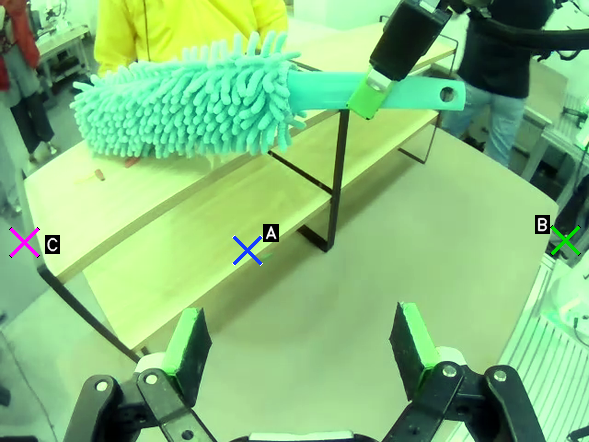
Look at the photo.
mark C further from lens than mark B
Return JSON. {"answer": true}
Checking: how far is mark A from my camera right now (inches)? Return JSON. {"answer_in": 20.8}
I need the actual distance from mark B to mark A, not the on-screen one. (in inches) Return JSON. {"answer_in": 68.0}
